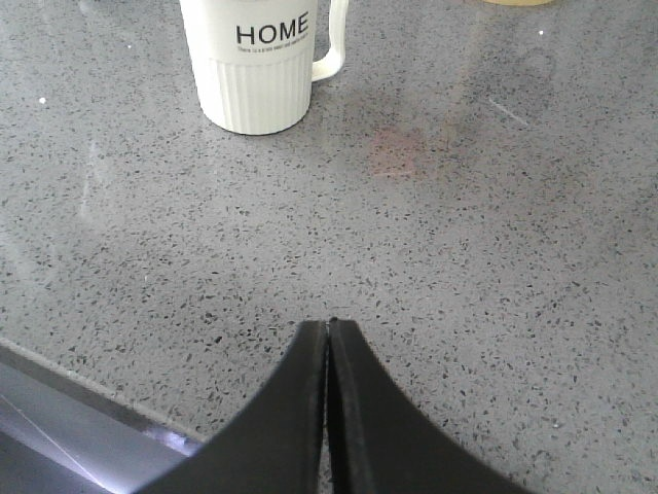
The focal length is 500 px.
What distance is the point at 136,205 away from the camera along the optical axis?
26.1 cm

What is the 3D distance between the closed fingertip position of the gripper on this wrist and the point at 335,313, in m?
0.109

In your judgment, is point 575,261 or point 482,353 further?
point 575,261

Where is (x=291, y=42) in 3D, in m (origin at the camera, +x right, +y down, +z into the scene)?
(-0.021, -0.097, 0.253)

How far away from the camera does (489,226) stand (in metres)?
0.267

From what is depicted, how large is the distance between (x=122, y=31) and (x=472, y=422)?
329 millimetres

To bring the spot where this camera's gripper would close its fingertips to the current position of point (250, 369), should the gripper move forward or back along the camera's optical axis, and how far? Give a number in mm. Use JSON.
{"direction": "forward", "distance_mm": 90}

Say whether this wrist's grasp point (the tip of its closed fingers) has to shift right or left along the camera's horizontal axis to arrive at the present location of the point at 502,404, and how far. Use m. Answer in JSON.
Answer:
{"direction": "right", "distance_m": 0.068}

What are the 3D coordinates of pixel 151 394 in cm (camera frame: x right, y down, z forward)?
(-7.2, 6.2, 20.0)

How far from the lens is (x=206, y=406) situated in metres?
0.199

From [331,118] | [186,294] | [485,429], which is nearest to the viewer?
[485,429]

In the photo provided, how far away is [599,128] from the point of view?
0.326 metres

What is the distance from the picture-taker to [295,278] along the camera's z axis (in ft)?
0.781

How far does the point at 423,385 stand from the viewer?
0.685ft

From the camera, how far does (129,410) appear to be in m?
0.196

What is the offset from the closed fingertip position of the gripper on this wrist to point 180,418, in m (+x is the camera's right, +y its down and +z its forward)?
(-0.059, 0.038, 0.078)

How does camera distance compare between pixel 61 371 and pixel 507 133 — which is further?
pixel 507 133

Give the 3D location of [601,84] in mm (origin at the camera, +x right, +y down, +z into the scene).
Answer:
(188, -106, 355)

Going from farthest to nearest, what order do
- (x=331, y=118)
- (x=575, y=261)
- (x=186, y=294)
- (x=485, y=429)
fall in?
(x=331, y=118) → (x=575, y=261) → (x=186, y=294) → (x=485, y=429)

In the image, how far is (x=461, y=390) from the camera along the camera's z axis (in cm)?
20.9

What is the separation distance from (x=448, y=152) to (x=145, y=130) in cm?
17.9

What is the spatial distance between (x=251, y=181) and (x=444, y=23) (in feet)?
0.708

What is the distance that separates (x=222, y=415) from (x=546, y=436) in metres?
0.127

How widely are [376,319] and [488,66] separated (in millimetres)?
224

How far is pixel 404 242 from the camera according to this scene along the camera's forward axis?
0.256 m

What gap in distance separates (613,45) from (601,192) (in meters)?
0.166
